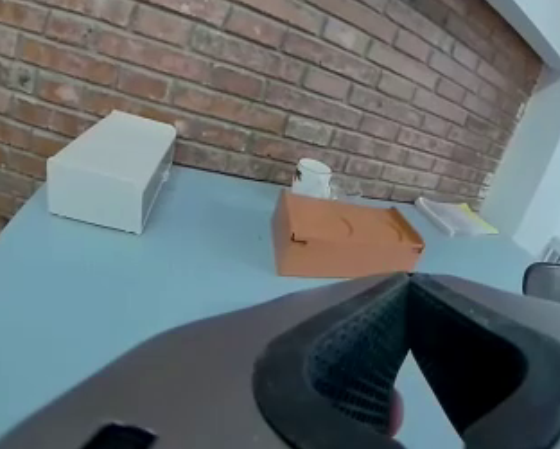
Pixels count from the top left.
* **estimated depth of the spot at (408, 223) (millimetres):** 487
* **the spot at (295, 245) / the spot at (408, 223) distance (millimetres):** 235
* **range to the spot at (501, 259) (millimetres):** 593
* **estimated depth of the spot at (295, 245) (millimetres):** 401
